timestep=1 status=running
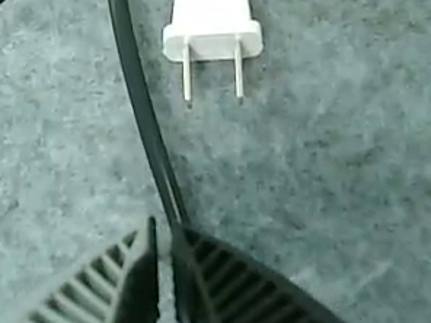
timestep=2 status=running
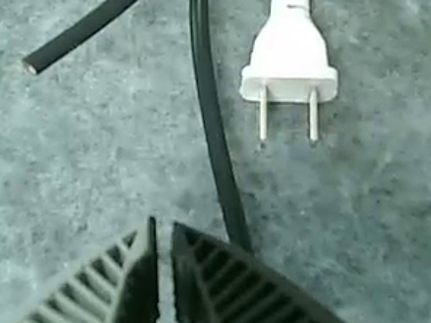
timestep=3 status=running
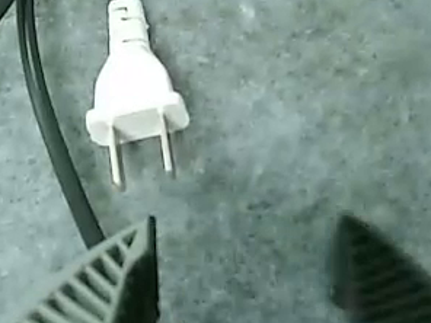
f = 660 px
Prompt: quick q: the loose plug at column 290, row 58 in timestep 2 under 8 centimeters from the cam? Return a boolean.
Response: false

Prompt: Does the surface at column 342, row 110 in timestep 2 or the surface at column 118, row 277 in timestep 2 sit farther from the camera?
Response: the surface at column 342, row 110 in timestep 2

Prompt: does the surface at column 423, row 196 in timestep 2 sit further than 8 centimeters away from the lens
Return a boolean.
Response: true

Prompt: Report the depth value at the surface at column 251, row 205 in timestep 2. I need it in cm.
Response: 16.3 centimeters

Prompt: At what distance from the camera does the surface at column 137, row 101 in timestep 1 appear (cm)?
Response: 15.1 centimeters

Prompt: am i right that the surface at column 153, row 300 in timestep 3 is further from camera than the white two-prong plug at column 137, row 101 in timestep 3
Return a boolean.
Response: false

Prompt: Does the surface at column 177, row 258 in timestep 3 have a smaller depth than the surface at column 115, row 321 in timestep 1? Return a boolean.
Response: false

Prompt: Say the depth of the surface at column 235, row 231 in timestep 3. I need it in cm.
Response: 15.0 centimeters

